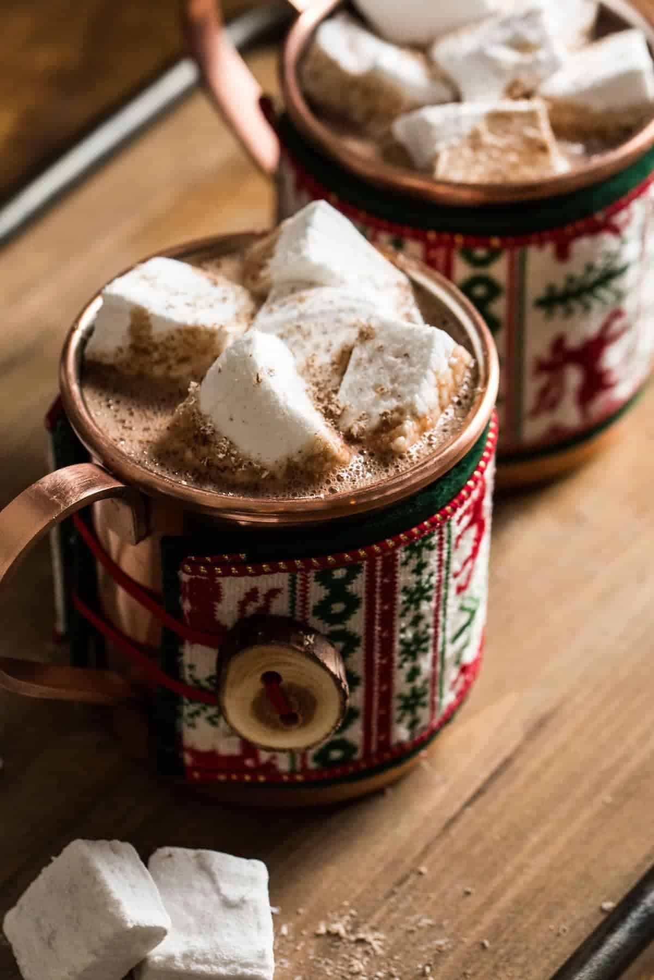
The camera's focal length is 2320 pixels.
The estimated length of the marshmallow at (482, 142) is 3.7 cm.
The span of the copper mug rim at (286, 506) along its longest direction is 8.1 cm.
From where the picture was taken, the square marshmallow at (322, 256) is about 47.3 cm away.
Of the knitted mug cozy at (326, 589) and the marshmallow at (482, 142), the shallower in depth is the knitted mug cozy.
